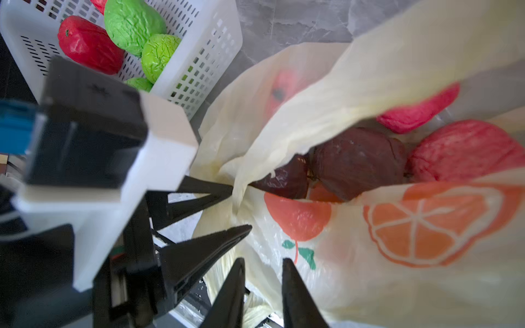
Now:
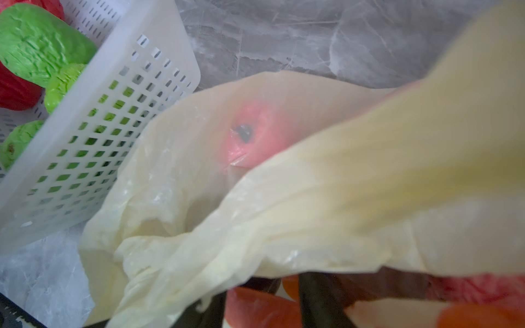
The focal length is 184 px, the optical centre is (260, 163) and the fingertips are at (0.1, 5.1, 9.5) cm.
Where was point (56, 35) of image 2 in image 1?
[143, 13]
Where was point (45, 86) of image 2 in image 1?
[136, 53]
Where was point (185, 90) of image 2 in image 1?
[231, 52]
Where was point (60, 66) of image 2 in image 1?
[145, 37]
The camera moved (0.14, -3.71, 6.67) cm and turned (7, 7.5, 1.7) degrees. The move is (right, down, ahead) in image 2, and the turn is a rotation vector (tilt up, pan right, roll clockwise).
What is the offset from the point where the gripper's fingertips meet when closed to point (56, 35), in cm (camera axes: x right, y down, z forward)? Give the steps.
Same point in image 1: (143, 13)
Lens distortion: small
Without the rotation = (143, 13) rotated by (-7, -7.5, -1.7) degrees = (114, 39)
Disparity in x = 114 - 56 = 58 px
Pixels from centre = 114 - 260 = -146 px
Depth = (focal length · move right - pixels from centre · move ahead) / disparity = (184 · 0.14 - (-146) · 6.67) / 58 = (25.76 - (-973.82)) / 58 = 999.58 / 58 = 17.2 cm
Right of the camera ≈ -19.1 cm
Down from the camera ≈ -11.2 cm
Offset = (right, down, depth) - fingertips = (-19.1, -11.2, 17.2) - (0.1, 5.1, 9.5) = (-19.2, -16.3, 7.7) cm
Between the fingers? no
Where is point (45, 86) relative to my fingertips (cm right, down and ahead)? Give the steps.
Same point in image 1: (136, 53)
Lens distortion: small
Without the rotation = (136, 53) rotated by (-7, -7.5, -1.7) degrees = (104, 76)
Disparity in x = 104 - 45 = 59 px
Pixels from centre = 104 - 260 = -156 px
Depth = (focal length · move right - pixels from centre · move ahead) / disparity = (184 · 0.14 - (-156) · 6.67) / 59 = (25.76 - (-1040.52)) / 59 = 1066.28 / 59 = 18.1 cm
Right of the camera ≈ -21.2 cm
Down from the camera ≈ -7.1 cm
Offset = (right, down, depth) - fingertips = (-21.2, -7.1, 18.1) - (0.1, 5.1, 9.5) = (-21.3, -12.2, 8.6) cm
Between the fingers? no
